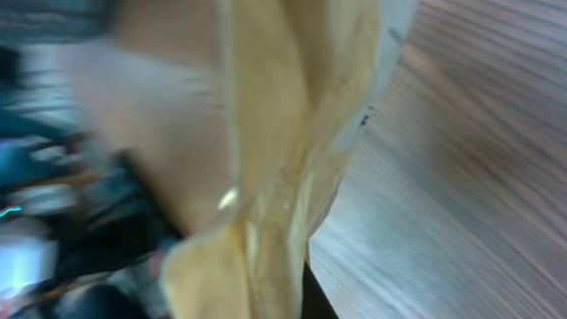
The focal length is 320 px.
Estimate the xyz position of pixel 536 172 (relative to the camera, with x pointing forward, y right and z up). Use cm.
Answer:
(21.3, 17.0, -0.9)

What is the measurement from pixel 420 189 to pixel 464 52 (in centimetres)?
10.9

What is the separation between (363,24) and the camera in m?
0.258

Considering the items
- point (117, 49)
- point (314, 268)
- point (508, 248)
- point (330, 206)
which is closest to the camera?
point (508, 248)

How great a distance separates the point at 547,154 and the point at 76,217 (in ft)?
1.511

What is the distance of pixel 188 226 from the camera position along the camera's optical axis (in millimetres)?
483

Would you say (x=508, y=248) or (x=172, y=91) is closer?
(x=508, y=248)

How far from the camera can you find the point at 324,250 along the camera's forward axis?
33.2 cm

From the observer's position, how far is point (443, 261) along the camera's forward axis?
0.850ft

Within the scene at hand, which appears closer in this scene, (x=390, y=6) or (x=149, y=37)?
(x=390, y=6)

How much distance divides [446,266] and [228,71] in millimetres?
301

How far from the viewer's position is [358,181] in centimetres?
29.7

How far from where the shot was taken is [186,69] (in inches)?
17.15

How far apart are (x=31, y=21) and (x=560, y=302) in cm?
62.7

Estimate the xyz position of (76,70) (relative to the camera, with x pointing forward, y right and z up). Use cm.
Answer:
(67.4, -43.6, 18.9)

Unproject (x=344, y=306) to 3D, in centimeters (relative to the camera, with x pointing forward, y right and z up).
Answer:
(32.6, 6.1, -14.8)

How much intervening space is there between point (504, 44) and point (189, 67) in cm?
35.6

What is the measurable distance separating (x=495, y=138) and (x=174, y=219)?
17.03 inches

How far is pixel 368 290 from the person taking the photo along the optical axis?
30.6 centimetres

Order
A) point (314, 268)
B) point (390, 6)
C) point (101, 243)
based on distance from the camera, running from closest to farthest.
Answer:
point (390, 6) < point (314, 268) < point (101, 243)

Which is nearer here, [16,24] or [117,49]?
[16,24]

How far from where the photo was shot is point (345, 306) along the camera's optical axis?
0.325 m

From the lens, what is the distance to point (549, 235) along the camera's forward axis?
21.3cm
